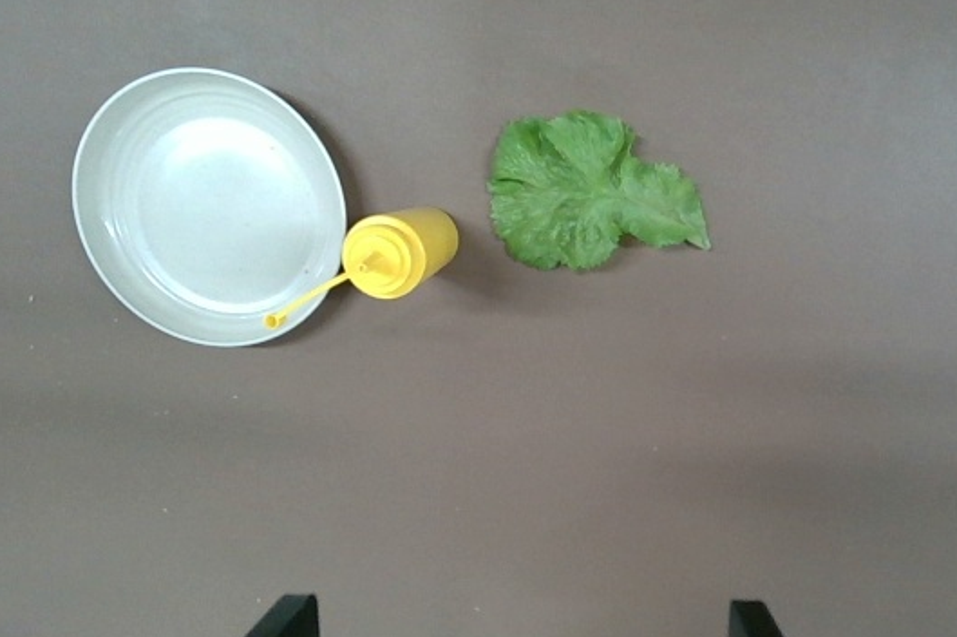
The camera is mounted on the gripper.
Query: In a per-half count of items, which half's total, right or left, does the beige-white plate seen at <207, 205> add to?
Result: left
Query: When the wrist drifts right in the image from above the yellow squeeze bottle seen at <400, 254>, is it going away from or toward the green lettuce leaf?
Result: toward
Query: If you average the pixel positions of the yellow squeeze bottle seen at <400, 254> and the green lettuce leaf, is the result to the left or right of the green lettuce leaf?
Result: left
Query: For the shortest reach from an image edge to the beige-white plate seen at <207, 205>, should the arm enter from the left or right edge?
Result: left
